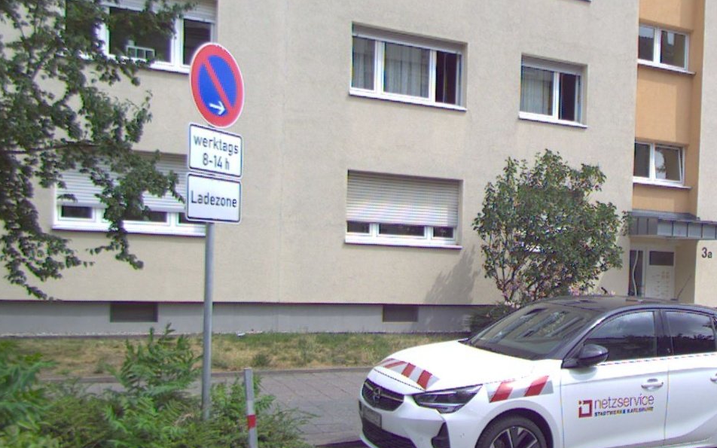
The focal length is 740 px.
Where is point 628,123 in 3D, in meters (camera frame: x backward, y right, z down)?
(-16.93, 6.33, -2.32)

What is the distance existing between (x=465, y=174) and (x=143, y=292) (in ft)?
21.7

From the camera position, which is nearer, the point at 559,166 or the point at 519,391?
the point at 519,391

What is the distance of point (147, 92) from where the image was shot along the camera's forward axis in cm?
1383

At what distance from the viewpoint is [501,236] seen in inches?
620

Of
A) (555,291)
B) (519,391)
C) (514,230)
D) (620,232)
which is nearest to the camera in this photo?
(519,391)

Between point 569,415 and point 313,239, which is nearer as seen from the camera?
point 569,415

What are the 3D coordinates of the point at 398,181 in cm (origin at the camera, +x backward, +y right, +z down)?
(-1535, 85, -84)

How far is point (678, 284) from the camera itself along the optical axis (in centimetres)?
1767

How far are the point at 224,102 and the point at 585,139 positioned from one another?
476 inches

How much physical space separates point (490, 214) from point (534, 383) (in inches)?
339

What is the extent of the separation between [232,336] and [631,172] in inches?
411

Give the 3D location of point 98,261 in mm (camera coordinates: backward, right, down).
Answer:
(-13505, -4339, 653)

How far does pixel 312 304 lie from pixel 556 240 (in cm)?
485

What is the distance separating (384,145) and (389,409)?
10106 mm

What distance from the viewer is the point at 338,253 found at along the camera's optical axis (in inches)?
580

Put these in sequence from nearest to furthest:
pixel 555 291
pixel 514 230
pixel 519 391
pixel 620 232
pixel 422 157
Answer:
1. pixel 519 391
2. pixel 555 291
3. pixel 514 230
4. pixel 422 157
5. pixel 620 232

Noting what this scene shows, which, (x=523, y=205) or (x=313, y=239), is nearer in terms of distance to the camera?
(x=523, y=205)

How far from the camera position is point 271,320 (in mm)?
14409

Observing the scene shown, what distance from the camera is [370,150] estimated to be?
15.0 metres

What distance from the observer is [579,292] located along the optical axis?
1319cm

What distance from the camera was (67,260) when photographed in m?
10.9

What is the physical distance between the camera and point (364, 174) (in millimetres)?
15125
